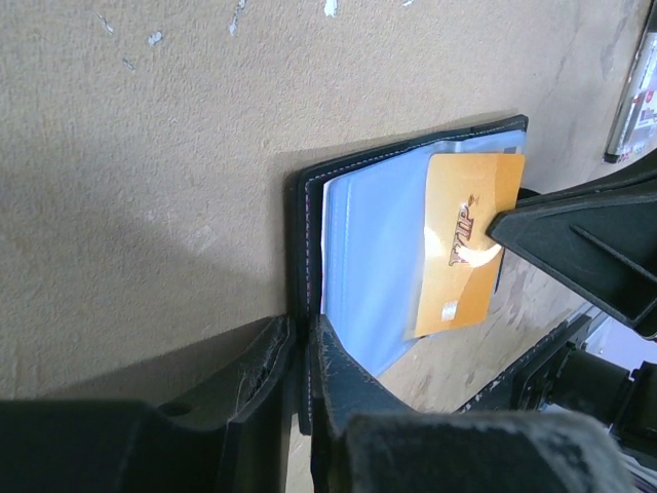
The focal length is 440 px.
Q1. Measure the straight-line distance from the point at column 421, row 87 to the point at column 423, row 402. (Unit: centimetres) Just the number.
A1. 18.6

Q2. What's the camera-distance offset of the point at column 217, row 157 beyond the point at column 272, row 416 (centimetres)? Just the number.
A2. 2.3

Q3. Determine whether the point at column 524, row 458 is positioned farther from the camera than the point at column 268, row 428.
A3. no

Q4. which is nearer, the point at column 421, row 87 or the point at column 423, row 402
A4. point at column 421, row 87

